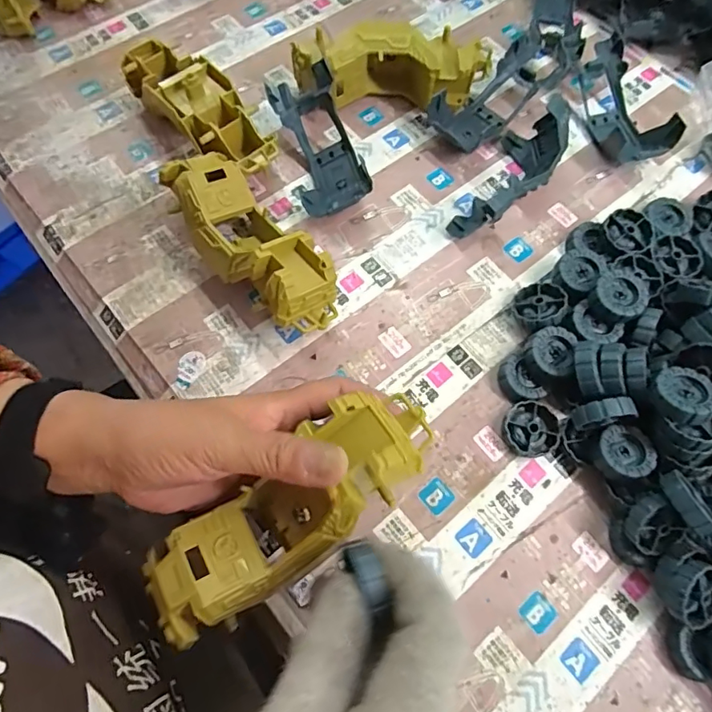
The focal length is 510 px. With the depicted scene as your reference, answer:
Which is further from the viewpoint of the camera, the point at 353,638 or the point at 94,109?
the point at 94,109

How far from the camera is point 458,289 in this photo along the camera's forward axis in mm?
407

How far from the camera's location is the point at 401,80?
0.497 meters

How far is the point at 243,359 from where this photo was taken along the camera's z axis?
382 mm

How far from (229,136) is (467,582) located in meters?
0.385

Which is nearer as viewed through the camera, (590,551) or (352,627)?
(352,627)

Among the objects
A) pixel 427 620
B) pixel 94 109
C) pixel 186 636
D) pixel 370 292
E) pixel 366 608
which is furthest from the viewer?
pixel 94 109

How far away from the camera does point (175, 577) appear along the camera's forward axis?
0.847 feet

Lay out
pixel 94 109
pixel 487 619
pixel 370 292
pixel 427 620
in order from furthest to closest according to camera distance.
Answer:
pixel 94 109, pixel 370 292, pixel 487 619, pixel 427 620

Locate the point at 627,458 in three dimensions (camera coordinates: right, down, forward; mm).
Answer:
(183, 69, 341)

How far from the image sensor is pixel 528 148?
0.457 meters

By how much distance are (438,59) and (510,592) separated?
42.5 centimetres

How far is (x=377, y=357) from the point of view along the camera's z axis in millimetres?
383

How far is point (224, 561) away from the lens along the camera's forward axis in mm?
263

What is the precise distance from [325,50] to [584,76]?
246mm

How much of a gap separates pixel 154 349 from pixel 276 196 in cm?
16.8

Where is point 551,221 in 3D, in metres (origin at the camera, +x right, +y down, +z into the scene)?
(0.167, -0.115, 0.433)

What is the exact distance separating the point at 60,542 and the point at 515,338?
33.3cm

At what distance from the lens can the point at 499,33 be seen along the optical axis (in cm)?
53.2

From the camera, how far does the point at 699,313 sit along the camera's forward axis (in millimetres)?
361

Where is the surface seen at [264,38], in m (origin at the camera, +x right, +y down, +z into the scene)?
(-0.095, -0.330, 0.526)

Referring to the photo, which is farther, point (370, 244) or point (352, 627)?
point (370, 244)

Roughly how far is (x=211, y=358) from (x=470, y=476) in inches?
8.21
